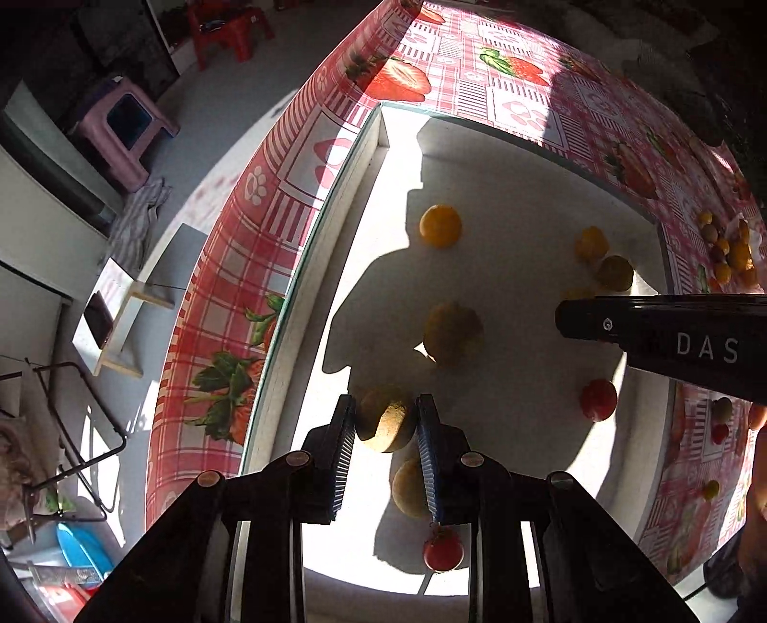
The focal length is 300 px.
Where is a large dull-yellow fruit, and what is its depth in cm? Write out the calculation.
Location: (453, 332)
Opposite edges: (428, 355), (473, 310)
Span in the image = √((473 - 428)² + (355 - 310)²) = 64 px
Real span ≈ 2.7 cm
Depth = focal length × real span / span in the image = 300 × 2.7 / 64 = 12.7 cm
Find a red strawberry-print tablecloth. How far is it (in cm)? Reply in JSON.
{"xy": [504, 96], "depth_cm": 19.4}
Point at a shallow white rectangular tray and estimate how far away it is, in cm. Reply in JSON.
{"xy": [283, 383], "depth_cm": 11.9}
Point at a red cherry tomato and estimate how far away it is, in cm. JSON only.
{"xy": [443, 550], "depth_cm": 10.1}
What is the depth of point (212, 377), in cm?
11.0
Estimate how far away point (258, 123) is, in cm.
86.5
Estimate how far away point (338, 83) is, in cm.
15.1
